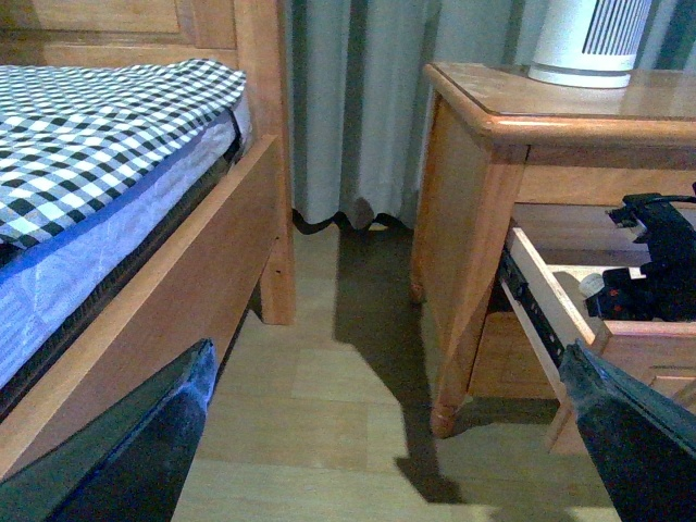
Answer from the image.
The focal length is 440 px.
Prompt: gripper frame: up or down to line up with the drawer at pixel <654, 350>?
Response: down

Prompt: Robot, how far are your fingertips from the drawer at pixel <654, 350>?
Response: 26.8 cm

